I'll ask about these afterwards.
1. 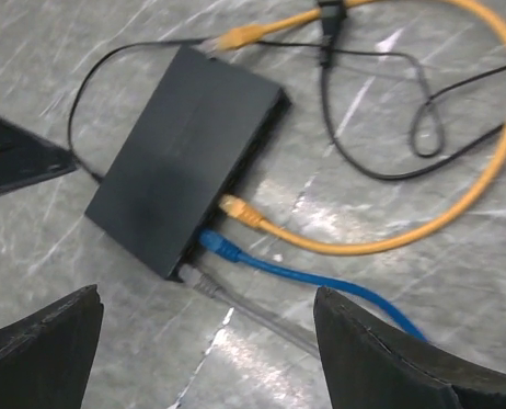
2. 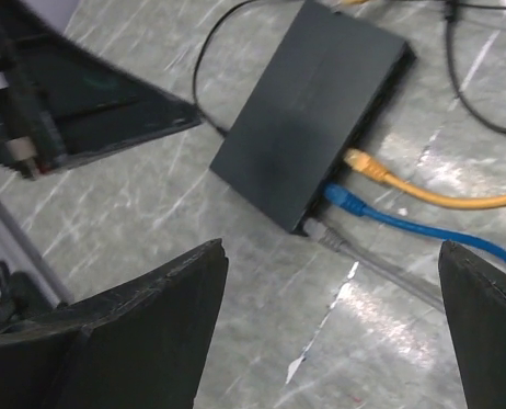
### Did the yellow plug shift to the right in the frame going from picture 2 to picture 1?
no

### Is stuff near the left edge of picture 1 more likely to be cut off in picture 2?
no

